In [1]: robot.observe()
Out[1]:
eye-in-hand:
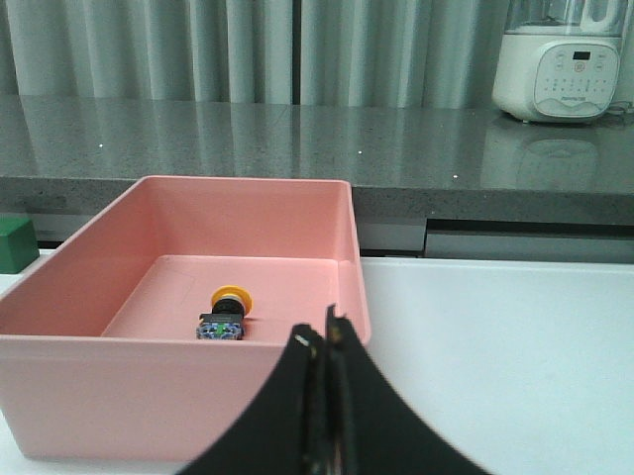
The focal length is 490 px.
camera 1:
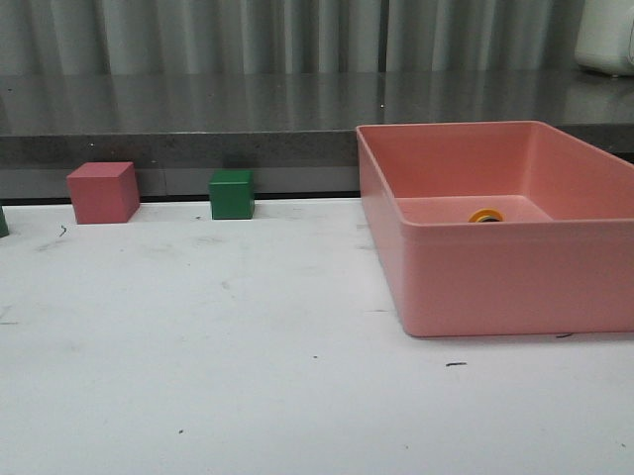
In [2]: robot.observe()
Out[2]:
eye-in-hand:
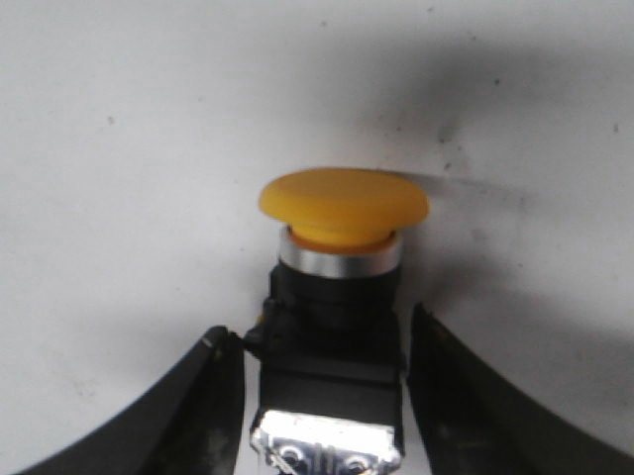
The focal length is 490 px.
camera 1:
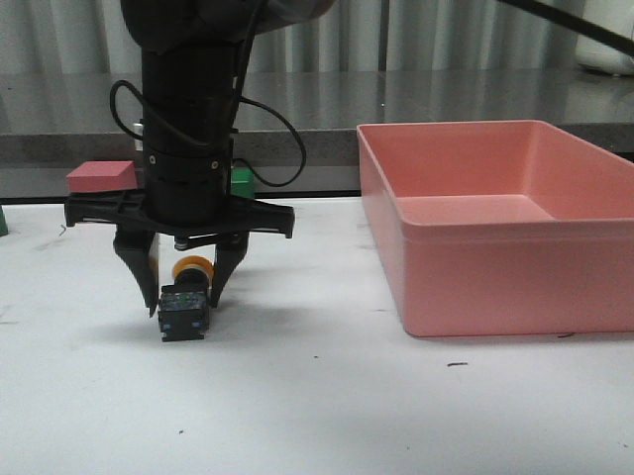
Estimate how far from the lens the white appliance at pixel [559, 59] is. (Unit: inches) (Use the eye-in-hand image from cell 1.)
Around 34.8 in.
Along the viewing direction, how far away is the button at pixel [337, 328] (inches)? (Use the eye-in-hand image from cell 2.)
Around 4.2 in.
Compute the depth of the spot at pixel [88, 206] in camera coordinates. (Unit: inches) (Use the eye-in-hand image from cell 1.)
Around 23.4 in.
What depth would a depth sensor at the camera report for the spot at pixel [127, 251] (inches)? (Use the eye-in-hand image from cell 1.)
Around 19.9 in.
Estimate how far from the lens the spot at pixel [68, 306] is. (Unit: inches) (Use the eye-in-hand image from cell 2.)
Around 5.8 in.
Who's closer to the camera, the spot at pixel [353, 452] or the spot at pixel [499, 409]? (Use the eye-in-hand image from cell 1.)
The spot at pixel [353, 452].
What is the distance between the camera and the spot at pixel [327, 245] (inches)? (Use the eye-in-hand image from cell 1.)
Around 23.4 in.
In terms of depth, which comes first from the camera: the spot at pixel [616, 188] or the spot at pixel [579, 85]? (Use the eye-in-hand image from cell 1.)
The spot at pixel [616, 188].
